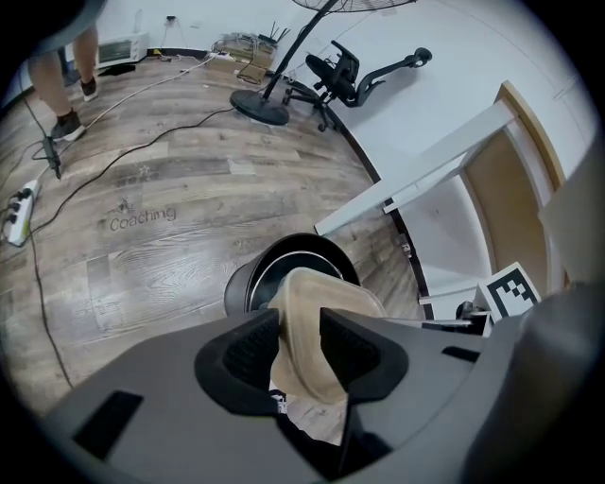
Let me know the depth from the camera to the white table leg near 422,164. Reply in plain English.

The camera is 27.9 cm from the white table leg near 422,164.

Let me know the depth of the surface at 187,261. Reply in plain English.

The camera is 34.1 cm from the surface at 187,261.

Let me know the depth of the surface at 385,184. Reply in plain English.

The camera is 37.1 cm from the surface at 385,184.

